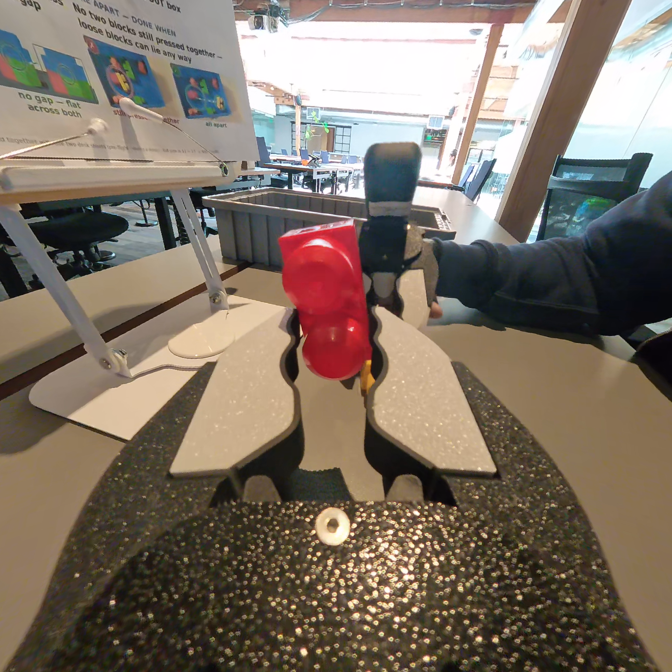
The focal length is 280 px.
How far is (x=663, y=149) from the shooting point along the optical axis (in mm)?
2414

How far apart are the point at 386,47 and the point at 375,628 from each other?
275.33 inches

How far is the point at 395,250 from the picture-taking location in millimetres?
276

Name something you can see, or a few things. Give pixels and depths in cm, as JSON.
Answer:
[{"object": "grey bin", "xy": [261, 225], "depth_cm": 48.1}, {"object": "grey desk", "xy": [545, 400], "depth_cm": 27.0}, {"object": "red two-stud block", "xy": [323, 291], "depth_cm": 10.1}, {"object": "white document stand", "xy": [109, 392], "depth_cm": 22.6}]

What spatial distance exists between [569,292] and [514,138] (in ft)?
18.748

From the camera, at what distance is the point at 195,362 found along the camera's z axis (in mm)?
259

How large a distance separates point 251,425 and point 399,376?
45 mm

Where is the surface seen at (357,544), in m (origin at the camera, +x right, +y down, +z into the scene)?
(0.004, 0.035, 0.047)

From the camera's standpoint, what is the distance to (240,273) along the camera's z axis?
47.6 cm

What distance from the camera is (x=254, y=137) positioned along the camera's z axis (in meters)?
0.305

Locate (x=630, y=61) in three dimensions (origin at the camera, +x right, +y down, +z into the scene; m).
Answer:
(3.092, -2.886, 2.963)

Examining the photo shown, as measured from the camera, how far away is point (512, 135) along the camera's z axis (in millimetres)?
4549

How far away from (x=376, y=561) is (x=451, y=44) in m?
6.989

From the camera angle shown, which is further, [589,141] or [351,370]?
[589,141]

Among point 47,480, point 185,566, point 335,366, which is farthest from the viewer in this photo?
point 47,480

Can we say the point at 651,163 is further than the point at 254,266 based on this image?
Yes

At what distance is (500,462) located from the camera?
0.207 ft

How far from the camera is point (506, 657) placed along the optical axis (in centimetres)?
3.6
